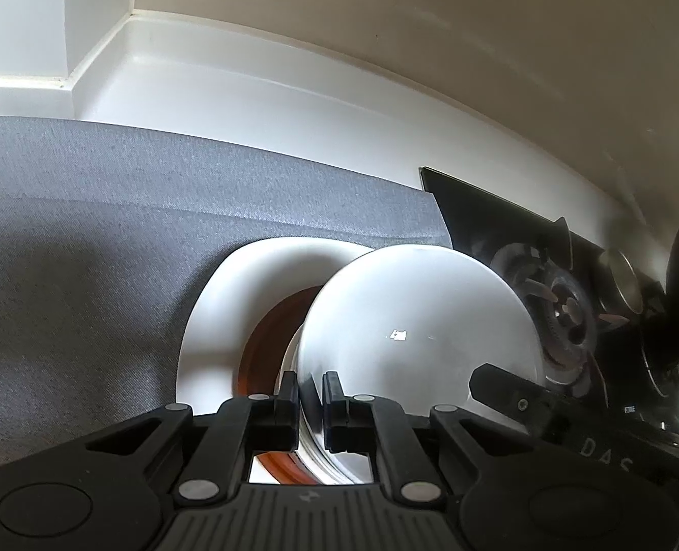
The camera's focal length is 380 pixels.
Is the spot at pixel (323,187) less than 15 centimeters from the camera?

No.

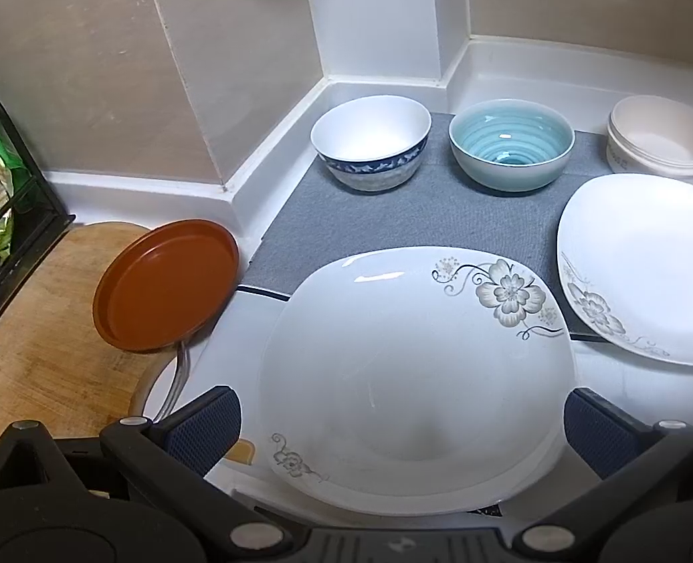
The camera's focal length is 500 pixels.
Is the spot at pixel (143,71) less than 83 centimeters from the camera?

Yes.

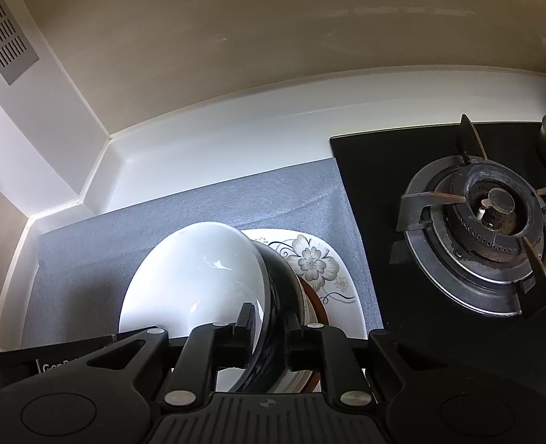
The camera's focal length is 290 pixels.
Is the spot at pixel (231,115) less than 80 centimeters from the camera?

Yes.

